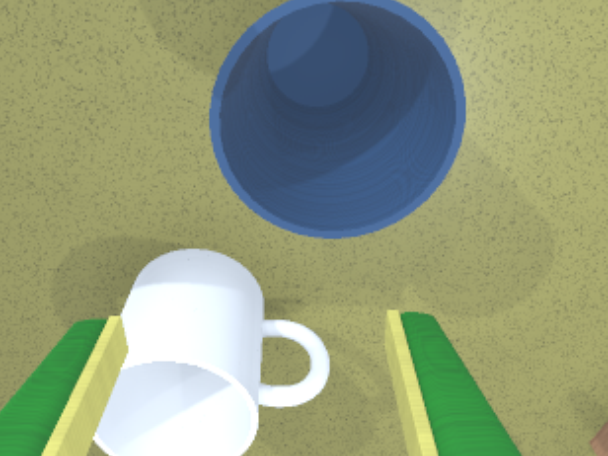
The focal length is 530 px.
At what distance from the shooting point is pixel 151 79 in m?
0.26

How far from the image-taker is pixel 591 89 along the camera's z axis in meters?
0.27

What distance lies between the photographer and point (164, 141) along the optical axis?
0.896ft

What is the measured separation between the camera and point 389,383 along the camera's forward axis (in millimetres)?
363

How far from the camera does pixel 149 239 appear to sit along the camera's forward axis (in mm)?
301

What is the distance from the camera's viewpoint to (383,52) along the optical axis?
0.22m

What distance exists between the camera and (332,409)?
37.3 centimetres

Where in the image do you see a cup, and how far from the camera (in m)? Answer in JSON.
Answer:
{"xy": [338, 113], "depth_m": 0.252}

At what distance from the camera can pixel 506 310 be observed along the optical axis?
33.5 cm

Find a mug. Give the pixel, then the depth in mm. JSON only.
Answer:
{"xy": [186, 399], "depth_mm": 306}
